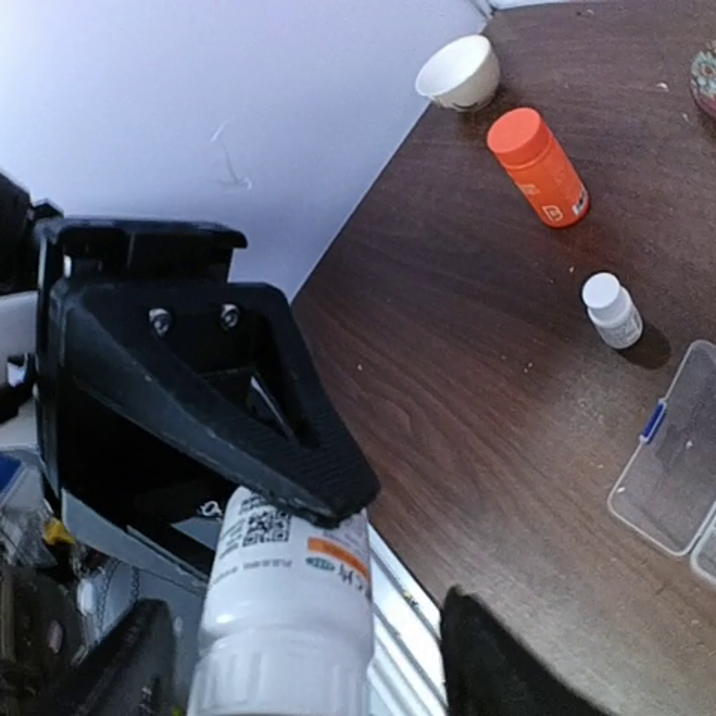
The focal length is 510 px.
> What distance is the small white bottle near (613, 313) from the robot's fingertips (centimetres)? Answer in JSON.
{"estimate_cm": 31}
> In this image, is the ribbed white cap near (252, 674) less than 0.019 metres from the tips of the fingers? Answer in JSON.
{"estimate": false}
